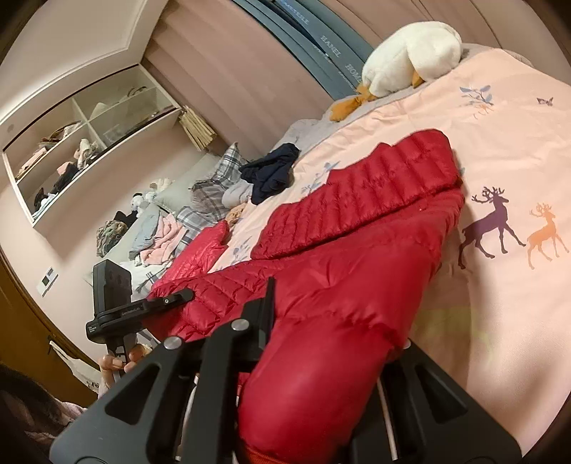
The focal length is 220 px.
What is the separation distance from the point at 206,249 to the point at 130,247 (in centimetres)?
58.5

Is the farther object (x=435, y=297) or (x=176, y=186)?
(x=176, y=186)

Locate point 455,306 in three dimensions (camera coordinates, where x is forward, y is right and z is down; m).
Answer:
(0.150, 0.158, 0.074)

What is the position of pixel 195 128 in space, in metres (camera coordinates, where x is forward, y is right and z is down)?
(1.709, -0.809, -0.882)

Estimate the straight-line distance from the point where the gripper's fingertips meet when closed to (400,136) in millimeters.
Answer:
566

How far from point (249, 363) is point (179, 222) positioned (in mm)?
1267

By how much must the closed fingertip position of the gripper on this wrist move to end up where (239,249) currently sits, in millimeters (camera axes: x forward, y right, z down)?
(655, -168, 43)

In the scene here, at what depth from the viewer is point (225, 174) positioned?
58.76 inches

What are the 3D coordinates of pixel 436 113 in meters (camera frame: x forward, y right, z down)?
(0.435, 0.412, -0.311)

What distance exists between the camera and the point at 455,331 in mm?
133

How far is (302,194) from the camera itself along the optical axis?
73.9 cm

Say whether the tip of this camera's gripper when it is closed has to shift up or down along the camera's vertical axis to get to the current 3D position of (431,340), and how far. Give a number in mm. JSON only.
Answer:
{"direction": "down", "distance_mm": 65}

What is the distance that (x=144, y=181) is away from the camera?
61.41 inches

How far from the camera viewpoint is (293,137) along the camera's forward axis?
1425 millimetres

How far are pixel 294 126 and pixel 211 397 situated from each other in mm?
1666

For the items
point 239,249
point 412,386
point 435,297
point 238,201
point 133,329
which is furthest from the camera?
point 238,201

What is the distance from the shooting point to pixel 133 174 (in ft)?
4.919

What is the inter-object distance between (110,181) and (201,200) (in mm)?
945

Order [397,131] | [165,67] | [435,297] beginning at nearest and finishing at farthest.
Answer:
[435,297]
[397,131]
[165,67]

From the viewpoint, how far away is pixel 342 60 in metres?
1.086

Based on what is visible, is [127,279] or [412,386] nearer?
[412,386]

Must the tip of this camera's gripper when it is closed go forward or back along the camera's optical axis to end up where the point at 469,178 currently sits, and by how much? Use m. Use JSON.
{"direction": "forward", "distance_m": 0.103}

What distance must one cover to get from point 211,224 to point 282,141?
753mm

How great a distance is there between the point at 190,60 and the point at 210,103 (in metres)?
0.476

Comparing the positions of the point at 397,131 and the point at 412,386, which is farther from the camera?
the point at 397,131

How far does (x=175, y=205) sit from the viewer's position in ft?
4.942

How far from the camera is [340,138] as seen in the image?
0.745 meters
